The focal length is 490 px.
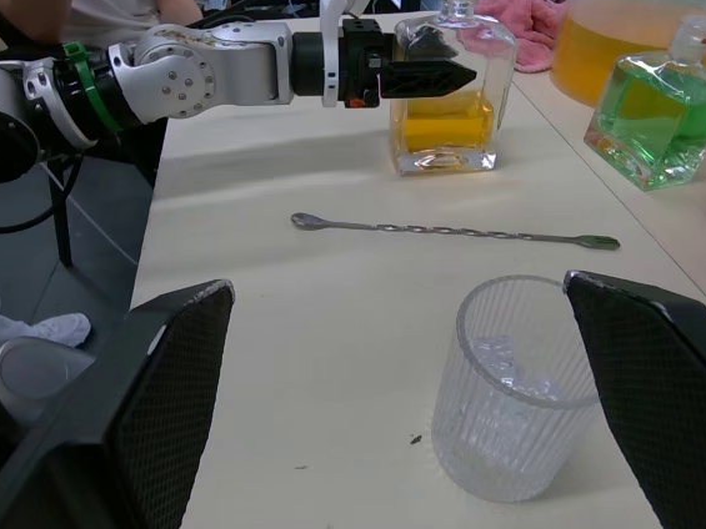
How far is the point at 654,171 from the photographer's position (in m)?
0.420

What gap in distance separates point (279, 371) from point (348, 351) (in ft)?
0.141

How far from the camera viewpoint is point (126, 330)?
7.0 cm

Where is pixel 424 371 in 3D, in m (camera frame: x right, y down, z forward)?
(0.042, 0.063, 0.294)

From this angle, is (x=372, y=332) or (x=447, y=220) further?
(x=447, y=220)

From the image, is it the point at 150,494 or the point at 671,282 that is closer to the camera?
the point at 150,494

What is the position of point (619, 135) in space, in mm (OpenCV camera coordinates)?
(241, -117, 440)

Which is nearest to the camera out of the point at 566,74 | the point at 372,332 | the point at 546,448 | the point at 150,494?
the point at 150,494

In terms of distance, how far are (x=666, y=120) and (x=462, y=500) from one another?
0.346 m

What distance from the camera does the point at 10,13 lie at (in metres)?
0.844

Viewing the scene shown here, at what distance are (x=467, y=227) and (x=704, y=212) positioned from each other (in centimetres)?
20.6

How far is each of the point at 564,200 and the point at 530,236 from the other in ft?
0.216

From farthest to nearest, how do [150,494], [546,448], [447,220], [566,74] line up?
[566,74] > [447,220] > [546,448] > [150,494]

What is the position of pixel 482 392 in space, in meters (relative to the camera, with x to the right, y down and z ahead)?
(0.051, 0.050, 0.194)

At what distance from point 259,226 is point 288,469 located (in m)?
0.193

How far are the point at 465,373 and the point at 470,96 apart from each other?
0.275 m

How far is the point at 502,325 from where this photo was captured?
0.235 metres

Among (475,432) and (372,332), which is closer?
(475,432)

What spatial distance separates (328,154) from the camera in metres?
0.458

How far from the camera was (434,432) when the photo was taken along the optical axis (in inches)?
10.22

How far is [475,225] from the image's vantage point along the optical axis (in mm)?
391

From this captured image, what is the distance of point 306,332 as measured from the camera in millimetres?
311

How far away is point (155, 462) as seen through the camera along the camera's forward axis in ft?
0.217
